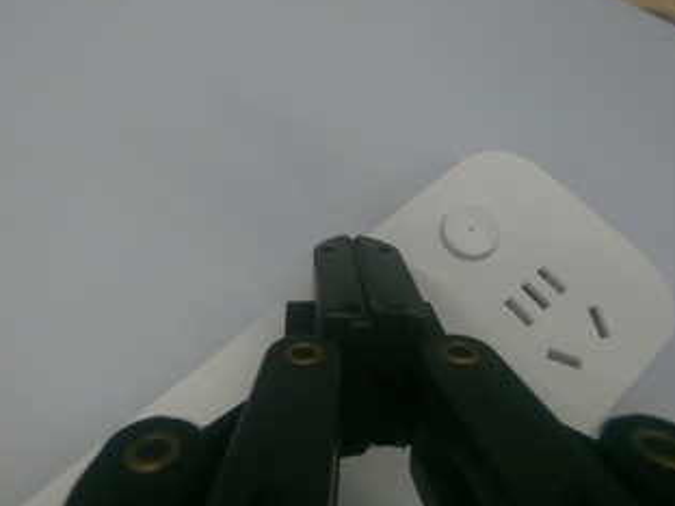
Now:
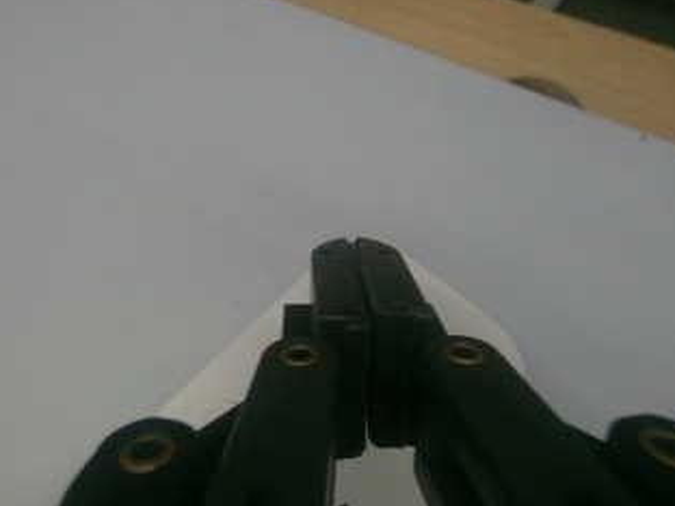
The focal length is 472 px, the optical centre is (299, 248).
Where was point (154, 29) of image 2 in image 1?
out of view
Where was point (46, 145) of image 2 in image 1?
[120, 19]
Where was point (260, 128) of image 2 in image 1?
[360, 28]
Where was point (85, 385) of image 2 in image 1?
[166, 280]
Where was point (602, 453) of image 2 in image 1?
on the gripper
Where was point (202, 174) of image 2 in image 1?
[294, 70]
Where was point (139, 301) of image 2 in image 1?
[225, 198]
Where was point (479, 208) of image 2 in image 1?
[598, 144]
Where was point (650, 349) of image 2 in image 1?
out of view
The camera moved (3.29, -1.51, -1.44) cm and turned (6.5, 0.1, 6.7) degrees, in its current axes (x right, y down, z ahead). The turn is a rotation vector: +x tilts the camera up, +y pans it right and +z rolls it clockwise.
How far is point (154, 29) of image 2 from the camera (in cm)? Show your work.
Same point in image 1: out of view, so can't triangulate
Depth by eye ≈ 25.4 cm
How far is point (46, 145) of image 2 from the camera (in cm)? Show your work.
Same point in image 1: (120, 19)
Lens distortion: small
With the camera's turn undone = (120, 19) rotated by (-6.5, -0.1, -6.7) degrees = (106, 103)
Shift in x = 106 - 46 = 60 px
Pixels from centre = 106 - 299 = -193 px
Depth = (focal length * move right - pixels from centre * move ahead) / shift = (472 * 3.29 - (-193) * (-1.44)) / 60 = (1552.88 - 277.92) / 60 = 1274.96 / 60 = 21.2 cm
